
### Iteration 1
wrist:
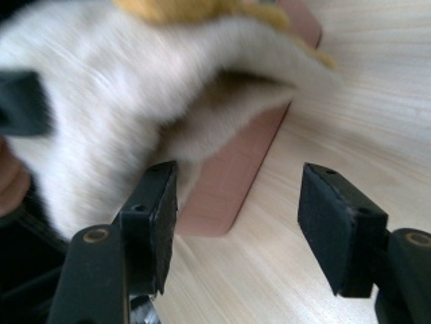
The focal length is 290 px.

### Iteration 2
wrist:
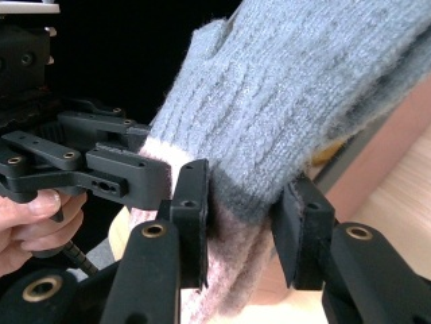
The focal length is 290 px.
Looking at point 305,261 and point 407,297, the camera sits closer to point 407,297.
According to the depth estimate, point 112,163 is 0.132 metres from the camera.
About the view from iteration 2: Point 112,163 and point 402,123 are 0.181 metres apart.
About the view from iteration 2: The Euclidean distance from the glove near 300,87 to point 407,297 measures 0.062 metres.
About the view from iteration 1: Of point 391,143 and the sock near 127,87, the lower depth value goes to the sock near 127,87.
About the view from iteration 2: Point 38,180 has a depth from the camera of 0.131 metres.
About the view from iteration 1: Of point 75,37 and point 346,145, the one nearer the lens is point 75,37.
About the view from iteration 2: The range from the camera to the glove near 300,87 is 0.090 metres.
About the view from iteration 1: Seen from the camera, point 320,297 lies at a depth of 0.215 metres.
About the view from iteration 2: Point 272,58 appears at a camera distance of 0.101 metres.
